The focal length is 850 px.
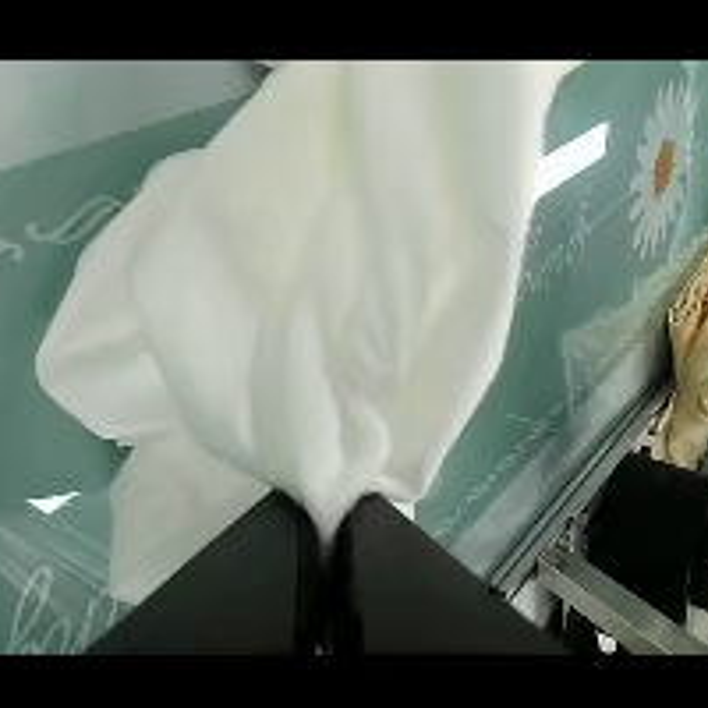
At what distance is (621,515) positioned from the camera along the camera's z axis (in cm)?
58.9

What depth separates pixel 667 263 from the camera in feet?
2.158

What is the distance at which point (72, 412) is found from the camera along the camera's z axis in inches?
9.19

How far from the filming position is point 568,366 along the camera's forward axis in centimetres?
54.0

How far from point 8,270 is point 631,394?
54.9cm

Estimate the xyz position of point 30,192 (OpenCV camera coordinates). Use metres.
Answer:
(-0.081, -0.041, 0.213)

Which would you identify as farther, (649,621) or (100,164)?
(649,621)

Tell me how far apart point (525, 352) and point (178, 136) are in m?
0.285

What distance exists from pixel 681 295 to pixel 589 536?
0.770 ft

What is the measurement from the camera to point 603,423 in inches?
24.69

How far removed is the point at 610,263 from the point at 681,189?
5.25 inches

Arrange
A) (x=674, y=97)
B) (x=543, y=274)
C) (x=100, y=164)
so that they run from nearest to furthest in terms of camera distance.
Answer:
(x=100, y=164) < (x=543, y=274) < (x=674, y=97)

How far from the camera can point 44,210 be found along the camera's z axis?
21.7cm

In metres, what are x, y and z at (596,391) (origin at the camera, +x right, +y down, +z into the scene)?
(0.169, 0.026, 0.596)

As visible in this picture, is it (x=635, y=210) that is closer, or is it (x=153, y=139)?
(x=153, y=139)

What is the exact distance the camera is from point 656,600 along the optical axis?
562 millimetres

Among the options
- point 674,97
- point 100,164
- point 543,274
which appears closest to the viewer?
point 100,164

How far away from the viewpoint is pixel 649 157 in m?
0.568

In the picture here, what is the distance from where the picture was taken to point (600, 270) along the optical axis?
1.787 feet

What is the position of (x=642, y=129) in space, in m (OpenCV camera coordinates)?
(0.183, -0.143, 0.546)

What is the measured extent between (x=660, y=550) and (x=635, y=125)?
0.276m

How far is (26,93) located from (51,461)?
0.098 metres
